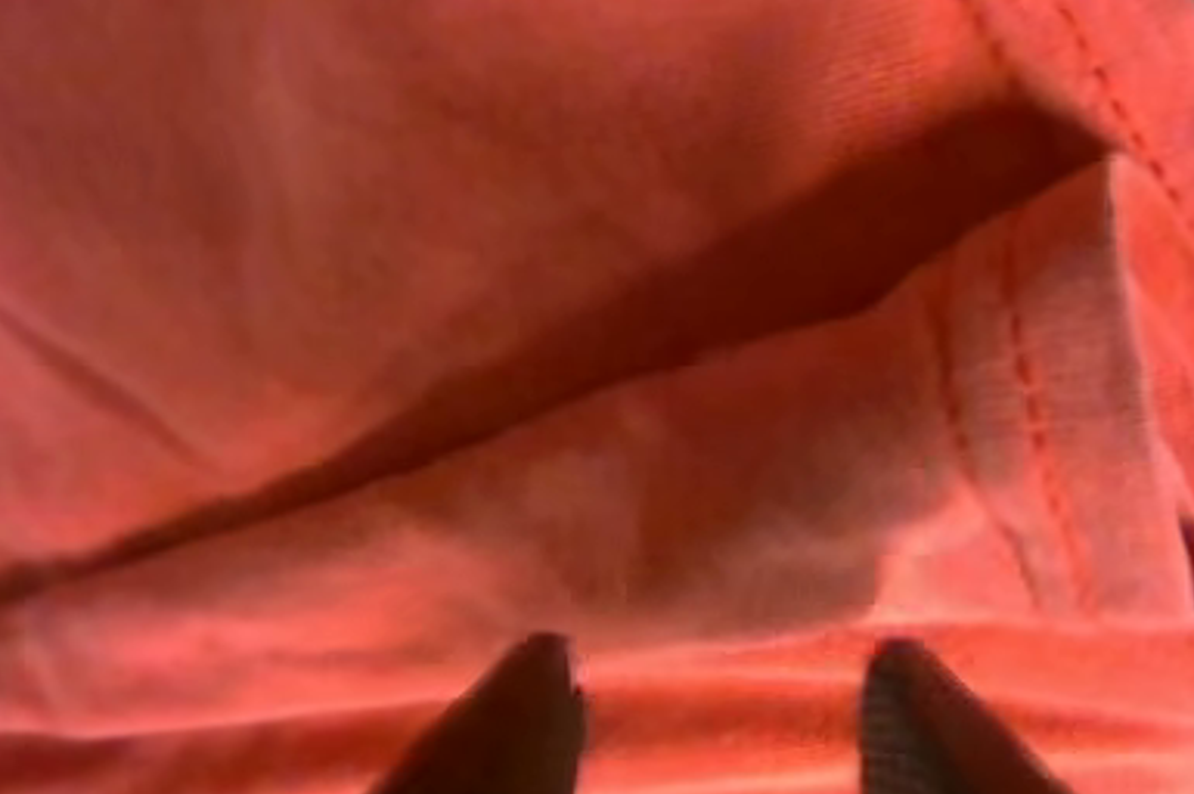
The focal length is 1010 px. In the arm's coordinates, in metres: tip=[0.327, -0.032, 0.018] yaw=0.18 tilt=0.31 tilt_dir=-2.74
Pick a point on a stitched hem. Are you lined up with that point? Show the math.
Stitched hem: at (1099, 417)
Going straight down, the gripper lands at: (748, 603)
Error right in the image ≈ 0.029 m
Error up in the image ≈ 0.030 m
Image right, in the arm's axes = (cos(yaw), sin(yaw)) = (cos(0.18), sin(0.18)) = (0.984, 0.179)
Image up, in the arm's axes = (-sin(yaw), cos(yaw)) = (-0.179, 0.984)
Move = error right × image right + error up × image up = 0.029 × (0.984, 0.179) + 0.030 × (-0.179, 0.984) = (0.023, 0.035) m
Goal = tip + move = (0.327, -0.032) + (0.023, 0.035) = (0.350, 0.003) m
Length of the move = √(0.023² + 0.035²) = 0.042 m
Lined up (within 0.02 m)? 0.042 ≥ 0.02, so no
